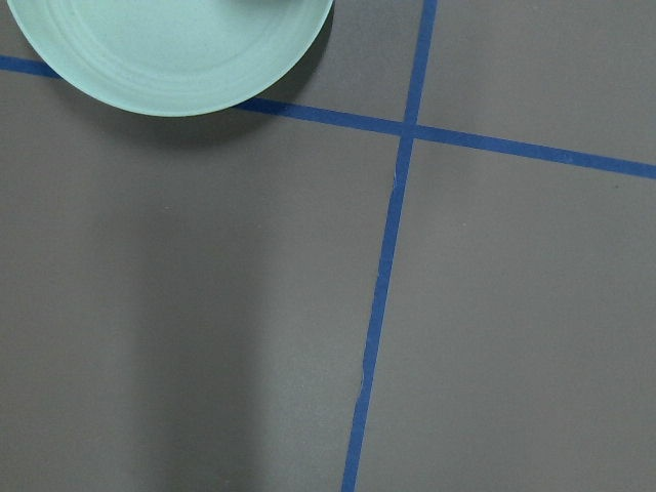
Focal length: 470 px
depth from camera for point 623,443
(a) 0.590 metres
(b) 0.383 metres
b
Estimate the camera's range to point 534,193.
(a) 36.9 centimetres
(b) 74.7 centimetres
a
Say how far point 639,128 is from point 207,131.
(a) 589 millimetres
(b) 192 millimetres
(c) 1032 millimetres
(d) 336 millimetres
d
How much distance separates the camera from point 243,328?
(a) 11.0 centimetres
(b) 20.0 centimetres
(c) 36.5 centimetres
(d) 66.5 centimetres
c
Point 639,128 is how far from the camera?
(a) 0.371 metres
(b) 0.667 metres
a
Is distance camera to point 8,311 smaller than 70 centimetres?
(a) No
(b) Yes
b
